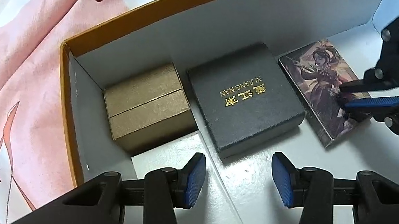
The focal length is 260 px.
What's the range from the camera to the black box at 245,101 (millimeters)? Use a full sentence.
Seen from the camera, the black box at 245,101 lies at a depth of 185 mm.
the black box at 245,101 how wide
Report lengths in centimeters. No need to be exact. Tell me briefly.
In reality, the black box at 245,101 is 7 cm wide.
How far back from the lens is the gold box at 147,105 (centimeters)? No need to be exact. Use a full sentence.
The distance from the camera to the gold box at 147,105 is 18 cm.
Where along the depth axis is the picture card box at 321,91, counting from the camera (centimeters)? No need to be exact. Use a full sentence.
The picture card box at 321,91 has a depth from the camera of 20 cm.
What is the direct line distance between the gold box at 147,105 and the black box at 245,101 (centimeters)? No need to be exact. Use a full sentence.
The black box at 245,101 lies at a distance from the gold box at 147,105 of about 7 cm.
